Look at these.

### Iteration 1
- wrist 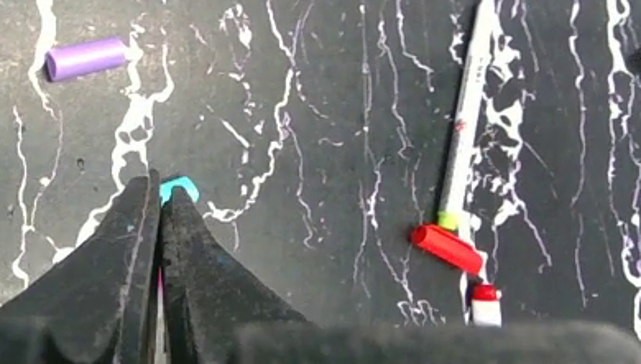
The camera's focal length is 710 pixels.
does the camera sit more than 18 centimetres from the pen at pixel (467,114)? Yep
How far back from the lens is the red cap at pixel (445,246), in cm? 38.5
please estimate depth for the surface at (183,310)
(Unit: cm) 8.1

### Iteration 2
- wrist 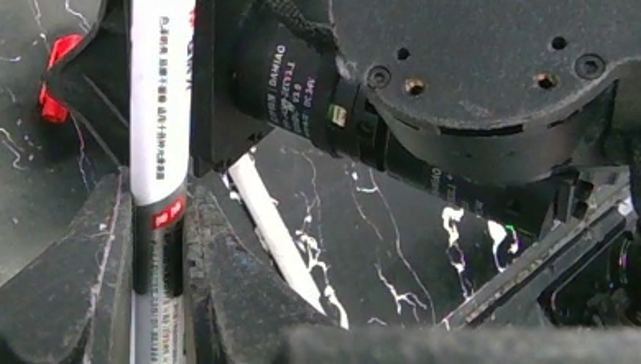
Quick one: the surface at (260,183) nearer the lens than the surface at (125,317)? Nope
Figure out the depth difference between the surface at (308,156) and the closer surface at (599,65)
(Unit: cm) 27.5
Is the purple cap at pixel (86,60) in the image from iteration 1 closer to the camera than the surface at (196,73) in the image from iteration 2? Nope
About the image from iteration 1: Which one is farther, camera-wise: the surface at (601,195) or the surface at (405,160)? surface at (601,195)
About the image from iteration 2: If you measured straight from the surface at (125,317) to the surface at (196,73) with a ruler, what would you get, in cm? 14.0
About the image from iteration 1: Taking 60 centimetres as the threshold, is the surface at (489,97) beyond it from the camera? Nope
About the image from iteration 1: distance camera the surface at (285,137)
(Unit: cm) 33.4
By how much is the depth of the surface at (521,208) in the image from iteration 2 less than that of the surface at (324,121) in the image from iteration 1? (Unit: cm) 13.7
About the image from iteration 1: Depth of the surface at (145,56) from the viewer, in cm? 29.0
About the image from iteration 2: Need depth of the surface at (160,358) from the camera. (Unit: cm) 13.4
